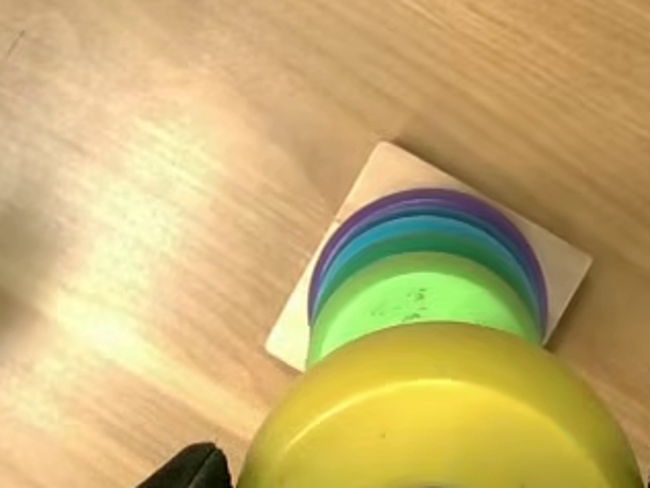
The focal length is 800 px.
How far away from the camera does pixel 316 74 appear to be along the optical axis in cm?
29.1

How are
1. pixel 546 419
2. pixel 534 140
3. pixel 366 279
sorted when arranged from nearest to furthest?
pixel 546 419 → pixel 366 279 → pixel 534 140

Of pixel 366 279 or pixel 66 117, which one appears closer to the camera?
pixel 366 279

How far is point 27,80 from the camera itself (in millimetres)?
307

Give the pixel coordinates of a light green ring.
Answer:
[423, 294]

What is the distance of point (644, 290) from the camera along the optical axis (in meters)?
0.280

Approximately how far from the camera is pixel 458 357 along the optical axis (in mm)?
88

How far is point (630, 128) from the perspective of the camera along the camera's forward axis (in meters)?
0.276

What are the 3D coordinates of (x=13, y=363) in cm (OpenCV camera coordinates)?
(-11.4, 4.4, 31.6)

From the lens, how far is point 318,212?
295 millimetres

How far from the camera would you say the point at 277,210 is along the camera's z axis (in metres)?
0.297

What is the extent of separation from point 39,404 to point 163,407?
1.81 inches

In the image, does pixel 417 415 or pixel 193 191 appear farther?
pixel 193 191

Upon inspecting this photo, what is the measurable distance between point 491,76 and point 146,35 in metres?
0.127

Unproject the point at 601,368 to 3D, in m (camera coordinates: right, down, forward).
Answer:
(0.102, 0.046, 0.285)

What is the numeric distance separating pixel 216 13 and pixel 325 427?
0.235m

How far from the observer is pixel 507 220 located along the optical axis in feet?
0.834

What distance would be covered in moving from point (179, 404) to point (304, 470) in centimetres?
22.8
